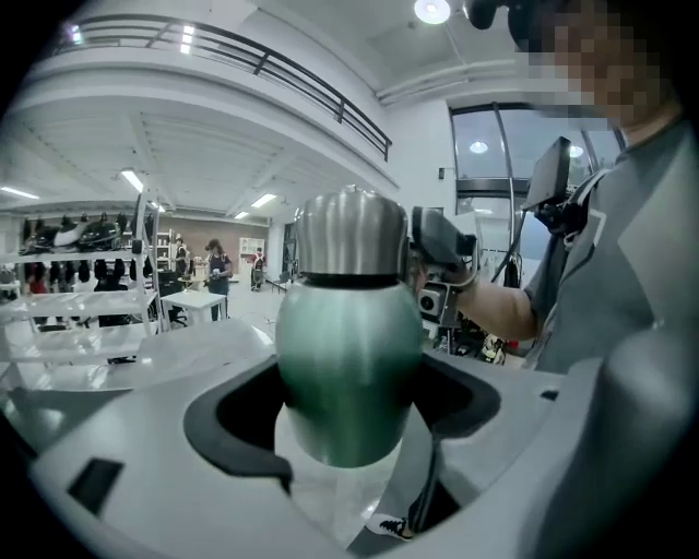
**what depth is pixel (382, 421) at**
8.8 centimetres

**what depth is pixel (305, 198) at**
404.3 centimetres

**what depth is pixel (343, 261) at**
8.8 centimetres

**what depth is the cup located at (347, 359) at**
8.4 centimetres

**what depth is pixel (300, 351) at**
8.8 centimetres

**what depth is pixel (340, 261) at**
8.9 centimetres

